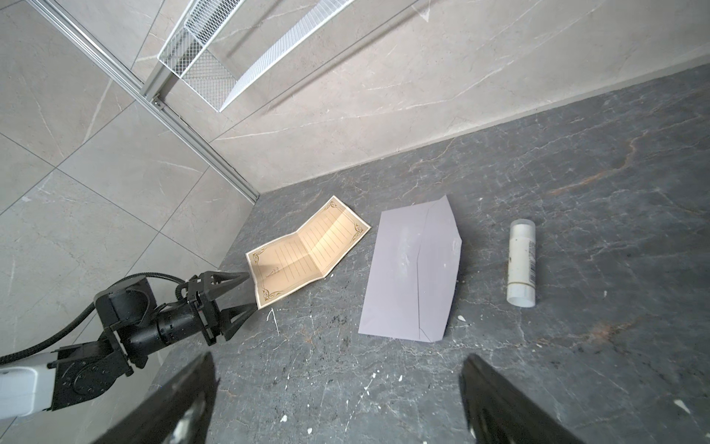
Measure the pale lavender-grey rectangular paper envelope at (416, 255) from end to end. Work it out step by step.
Real size ≈ 21.8 cm
Edges: (401, 338), (427, 202)
Size in pixels = √((427 − 401)² + (338 − 202)²) = 138 px
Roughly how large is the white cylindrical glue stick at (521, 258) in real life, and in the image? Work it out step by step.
Real size ≈ 10.0 cm
Edges: (520, 306), (522, 218)
Size in pixels = √((522 − 520)² + (306 − 218)²) = 88 px
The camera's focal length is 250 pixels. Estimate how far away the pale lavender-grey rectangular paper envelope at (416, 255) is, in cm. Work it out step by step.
Depth = focal length × real size ÷ size in pixels = 250 × 21.8 ÷ 138 = 39.5 cm
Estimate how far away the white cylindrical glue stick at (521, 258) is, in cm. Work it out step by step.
Depth = focal length × real size ÷ size in pixels = 250 × 10.0 ÷ 88 = 28.4 cm
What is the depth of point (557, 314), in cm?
25.7
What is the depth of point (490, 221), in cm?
35.6
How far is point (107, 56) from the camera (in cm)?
67.6
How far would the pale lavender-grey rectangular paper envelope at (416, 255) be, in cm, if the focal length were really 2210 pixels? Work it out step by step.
Depth = focal length × real size ÷ size in pixels = 2210 × 21.8 ÷ 138 = 349.1 cm
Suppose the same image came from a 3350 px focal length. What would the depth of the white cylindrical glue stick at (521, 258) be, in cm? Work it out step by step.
Depth = focal length × real size ÷ size in pixels = 3350 × 10.0 ÷ 88 = 380.7 cm
